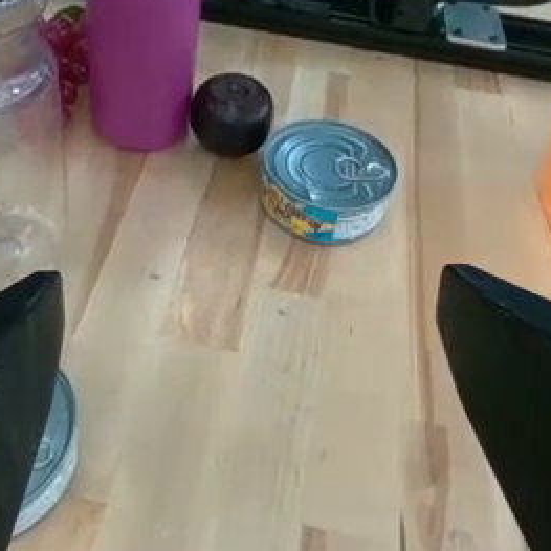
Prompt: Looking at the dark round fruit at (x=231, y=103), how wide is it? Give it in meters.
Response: 0.053

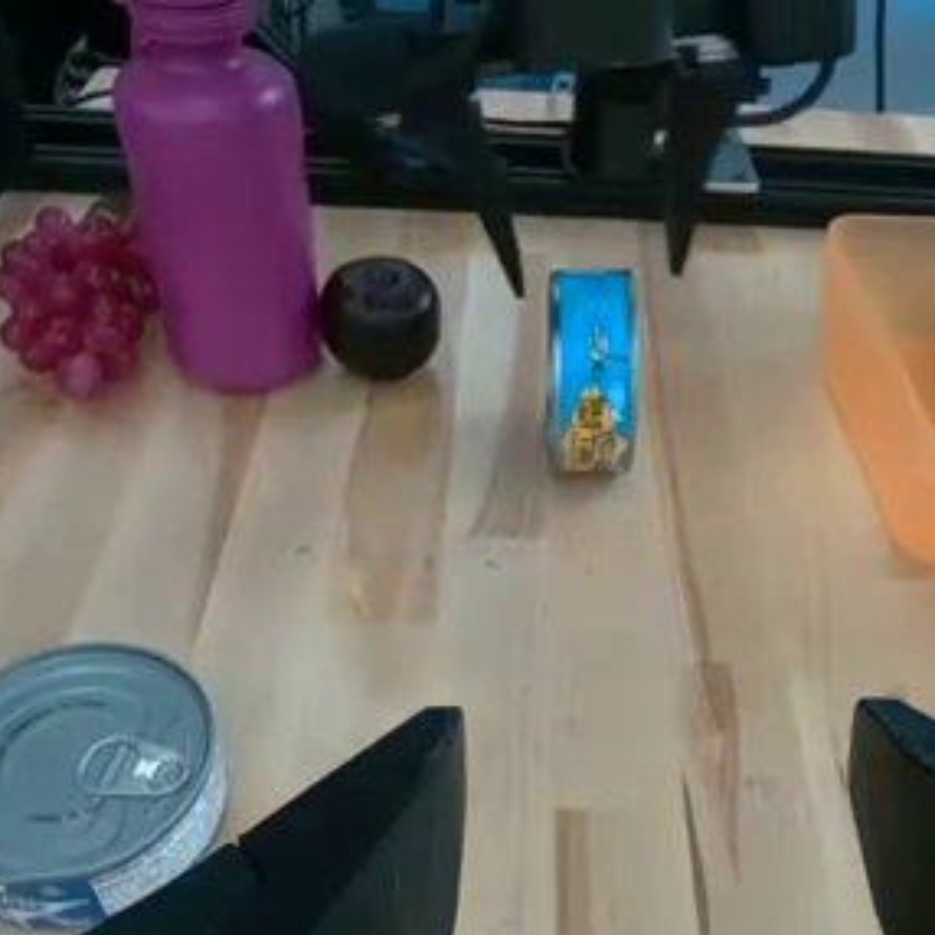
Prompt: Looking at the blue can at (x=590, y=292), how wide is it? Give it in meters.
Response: 0.033

